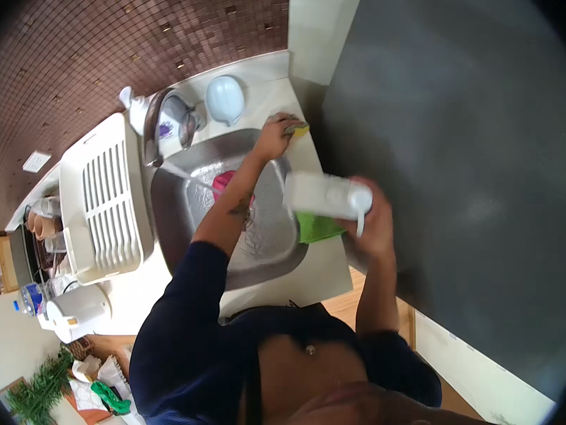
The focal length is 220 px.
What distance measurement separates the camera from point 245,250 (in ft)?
2.32

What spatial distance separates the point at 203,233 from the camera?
35.6 centimetres

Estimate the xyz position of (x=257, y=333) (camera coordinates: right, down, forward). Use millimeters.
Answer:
(-32, 150, 240)

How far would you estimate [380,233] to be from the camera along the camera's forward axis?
287 mm

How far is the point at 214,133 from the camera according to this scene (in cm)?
50.9

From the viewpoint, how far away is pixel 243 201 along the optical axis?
15.35 inches

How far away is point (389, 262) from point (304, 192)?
0.17 metres

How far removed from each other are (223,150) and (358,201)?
573 mm

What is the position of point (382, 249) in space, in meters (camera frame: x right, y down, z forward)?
(0.145, 0.052, 0.290)

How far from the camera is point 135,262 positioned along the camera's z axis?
17.19 inches

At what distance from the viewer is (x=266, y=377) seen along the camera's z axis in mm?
170

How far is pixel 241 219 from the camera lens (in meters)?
0.39

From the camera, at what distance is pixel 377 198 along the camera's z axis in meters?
0.28

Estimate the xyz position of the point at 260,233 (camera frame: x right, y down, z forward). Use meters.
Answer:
(-0.072, 0.066, 0.699)
